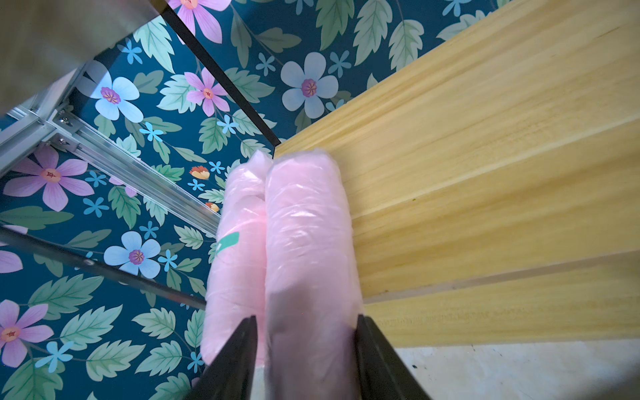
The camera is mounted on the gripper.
With the shelved pink roll at (305, 225) set to zero depth, the spot at (406, 178) sits at 0.043 metres.
The spot at (511, 101) has a depth from the camera of 0.141 metres.
Of the spot at (530, 85) and the spot at (172, 136), the camera is closer to the spot at (530, 85).
The distance separating the spot at (511, 101) and the shelved pink roll at (305, 225) is roughly 0.151 metres.
The spot at (409, 279) is at a depth of 0.121 metres.
In this image, the depth of the spot at (547, 75) is roughly 0.136 metres.
From the lens, the spot at (258, 216) is about 0.153 metres away.
The spot at (172, 136) and the spot at (258, 216) are 0.338 metres apart.
